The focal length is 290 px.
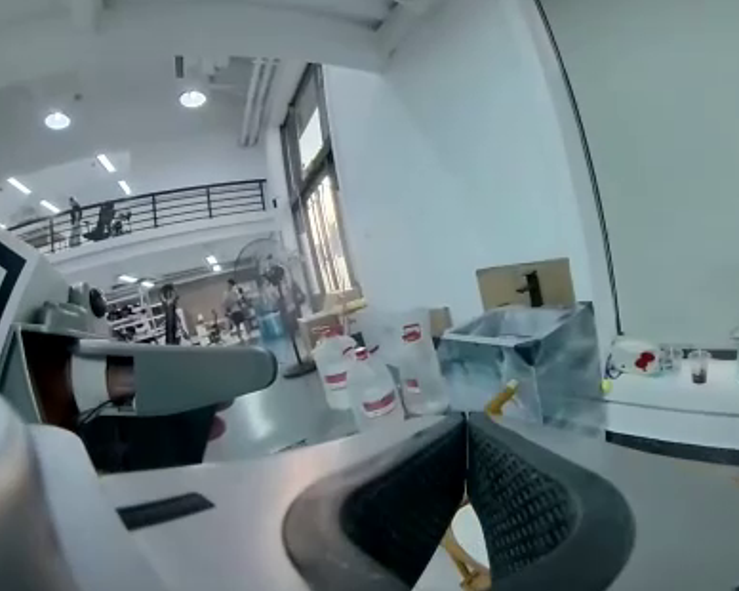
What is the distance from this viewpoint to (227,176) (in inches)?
257.56

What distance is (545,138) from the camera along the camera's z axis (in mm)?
988

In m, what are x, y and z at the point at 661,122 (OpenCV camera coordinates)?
(1.135, -0.726, 0.642)

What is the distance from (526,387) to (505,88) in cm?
140.1

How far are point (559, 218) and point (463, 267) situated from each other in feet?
2.391

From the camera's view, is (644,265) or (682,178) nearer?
(682,178)

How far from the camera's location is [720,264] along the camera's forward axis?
566 mm

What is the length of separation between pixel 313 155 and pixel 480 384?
480.7 cm

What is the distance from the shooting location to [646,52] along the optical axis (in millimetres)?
582

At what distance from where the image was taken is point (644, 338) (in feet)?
2.975

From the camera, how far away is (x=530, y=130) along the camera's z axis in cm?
106.4

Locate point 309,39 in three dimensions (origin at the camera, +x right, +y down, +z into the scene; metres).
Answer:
(-0.550, -1.745, 1.662)

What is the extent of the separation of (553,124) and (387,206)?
1.548 metres

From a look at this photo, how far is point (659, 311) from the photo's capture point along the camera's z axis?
853 mm

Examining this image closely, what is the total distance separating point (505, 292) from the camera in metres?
1.412

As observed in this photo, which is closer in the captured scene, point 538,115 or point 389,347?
point 538,115

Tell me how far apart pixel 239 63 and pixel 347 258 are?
4715 millimetres

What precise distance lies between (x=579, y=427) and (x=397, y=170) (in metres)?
2.055

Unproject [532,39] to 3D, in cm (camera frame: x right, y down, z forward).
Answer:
(65.6, -120.6, 88.6)

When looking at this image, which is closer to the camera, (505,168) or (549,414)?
(549,414)

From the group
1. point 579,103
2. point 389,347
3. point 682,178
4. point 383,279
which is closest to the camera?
point 682,178

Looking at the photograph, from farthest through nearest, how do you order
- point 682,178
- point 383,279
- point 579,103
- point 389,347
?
1. point 383,279
2. point 389,347
3. point 579,103
4. point 682,178

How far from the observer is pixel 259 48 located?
1577mm
